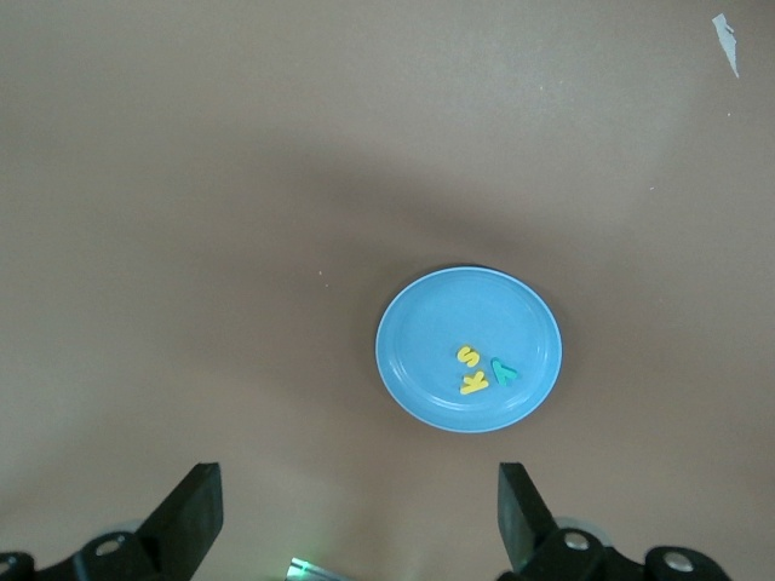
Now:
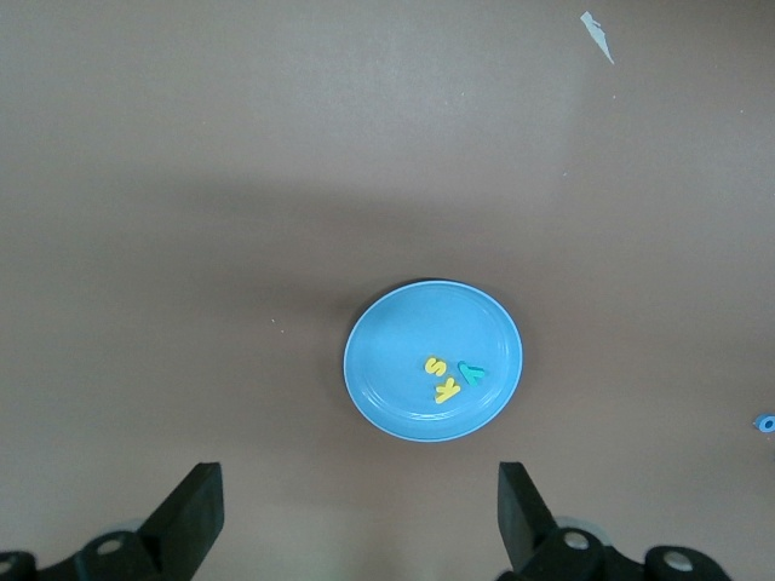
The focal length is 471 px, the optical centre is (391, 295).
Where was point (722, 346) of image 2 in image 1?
[701, 386]
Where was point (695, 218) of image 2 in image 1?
[687, 251]
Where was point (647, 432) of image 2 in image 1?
[615, 464]
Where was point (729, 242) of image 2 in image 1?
[719, 280]
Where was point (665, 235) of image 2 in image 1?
[654, 264]
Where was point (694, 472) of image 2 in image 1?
[660, 512]
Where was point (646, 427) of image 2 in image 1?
[615, 458]
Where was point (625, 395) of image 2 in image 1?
[597, 422]
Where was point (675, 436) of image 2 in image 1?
[643, 471]
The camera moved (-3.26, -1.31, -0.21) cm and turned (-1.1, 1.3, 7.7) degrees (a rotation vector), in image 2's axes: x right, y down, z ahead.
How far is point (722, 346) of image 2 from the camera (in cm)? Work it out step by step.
Same point in image 1: (701, 386)
Lens distortion: small
Without the rotation = (701, 386) rotated by (1.1, -1.3, -7.7) degrees = (694, 335)
Shift in x = 694 - 722 = -28 px
Pixels from centre = 694 - 391 = 303 px
Depth = (focal length * move right - pixels from centre * move ahead) / shift = (471 * (-3.26) - 303 * (-0.21)) / (-28) = (-1535.46 - (-63.63)) / (-28) = -1471.83 / (-28) = 52.6 cm
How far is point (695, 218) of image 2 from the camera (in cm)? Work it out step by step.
Same point in image 1: (687, 251)
Lens distortion: small
Without the rotation = (687, 251) rotated by (1.1, -1.3, -7.7) degrees = (664, 204)
Shift in x = 664 - 695 = -31 px
Pixels from centre = 664 - 391 = 273 px
Depth = (focal length * move right - pixels from centre * move ahead) / shift = (471 * (-3.26) - 273 * (-0.21)) / (-31) = (-1535.46 - (-57.33)) / (-31) = -1478.13 / (-31) = 47.7 cm
